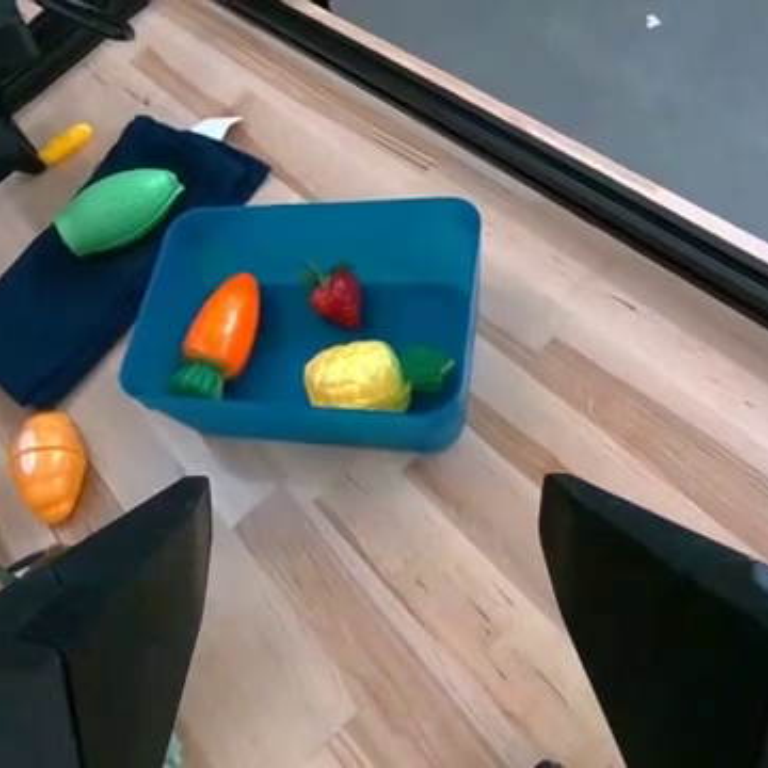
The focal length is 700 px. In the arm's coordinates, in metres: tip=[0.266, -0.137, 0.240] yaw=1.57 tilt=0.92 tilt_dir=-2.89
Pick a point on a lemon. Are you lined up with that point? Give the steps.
Lemon: at (357, 378)
Going straight down, the gripper lands at: (509, 686)
Gap right in the image ≈ -0.054 m
Gap up in the image ≈ 0.140 m
Image right, in the arm's axes = (cos(yaw), sin(yaw)) = (cos(1.57), sin(1.57)) = (0.001, 1.000)
Image up, in the arm's axes = (-sin(yaw), cos(yaw)) = (-1.000, 0.001)
Move = gap right * image right + gap up * image up = -0.054 * (0.001, 1.000) + 0.140 * (-1.000, 0.001) = (-0.140, -0.054) m
New position = tip + move = (0.266, -0.137) + (-0.140, -0.054) = (0.126, -0.191) m
Distance to move = sqrt((-0.140)^2 + (-0.054)^2) = 0.150 m
Lined up (within 0.02 m)? 0.150 >= 0.02, so no
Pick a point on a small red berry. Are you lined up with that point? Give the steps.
Small red berry: at (338, 297)
Going straight down, the gripper lands at: (509, 686)
Gap right in the image ≈ -0.069 m
Gap up in the image ≈ 0.207 m
Image right, in the arm's axes = (cos(yaw), sin(yaw)) = (cos(1.57), sin(1.57)) = (0.001, 1.000)
Image up, in the arm's axes = (-sin(yaw), cos(yaw)) = (-1.000, 0.001)
Move = gap right * image right + gap up * image up = -0.069 * (0.001, 1.000) + 0.207 * (-1.000, 0.001) = (-0.207, -0.069) m
New position = tip + move = (0.266, -0.137) + (-0.207, -0.069) = (0.059, -0.206) m
Distance to move = sqrt((-0.207)^2 + (-0.069)^2) = 0.218 m
Lined up (within 0.02 m)? 0.218 >= 0.02, so no
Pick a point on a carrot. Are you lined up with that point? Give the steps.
Carrot: at (225, 331)
Going straight down, the gripper lands at: (509, 686)
Gap right in the image ≈ -0.136 m
Gap up in the image ≈ 0.192 m
Image right, in the arm's axes = (cos(yaw), sin(yaw)) = (cos(1.57), sin(1.57)) = (0.001, 1.000)
Image up, in the arm's axes = (-sin(yaw), cos(yaw)) = (-1.000, 0.001)
Move = gap right * image right + gap up * image up = -0.136 * (0.001, 1.000) + 0.192 * (-1.000, 0.001) = (-0.192, -0.136) m
New position = tip + move = (0.266, -0.137) + (-0.192, -0.136) = (0.074, -0.273) m
Distance to move = sqrt((-0.192)^2 + (-0.136)^2) = 0.235 m
Lined up (within 0.02 m)? 0.235 >= 0.02, so no
